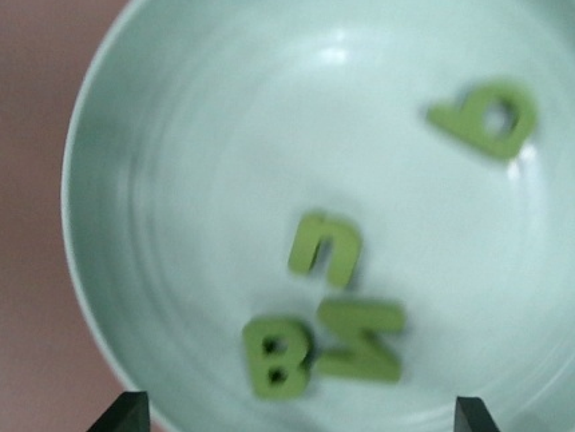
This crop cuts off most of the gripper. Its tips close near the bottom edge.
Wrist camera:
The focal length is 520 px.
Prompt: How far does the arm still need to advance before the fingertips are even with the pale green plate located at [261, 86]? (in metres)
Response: Estimated 0.023 metres.

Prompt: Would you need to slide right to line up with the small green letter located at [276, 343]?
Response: No.

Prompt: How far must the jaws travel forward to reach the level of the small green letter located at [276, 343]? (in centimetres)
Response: Around 3.0 centimetres to go.

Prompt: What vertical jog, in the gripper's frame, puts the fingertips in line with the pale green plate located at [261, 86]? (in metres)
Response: Shift 0.108 metres up.

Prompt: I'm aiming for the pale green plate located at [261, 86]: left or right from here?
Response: Left, as far as I can tell.

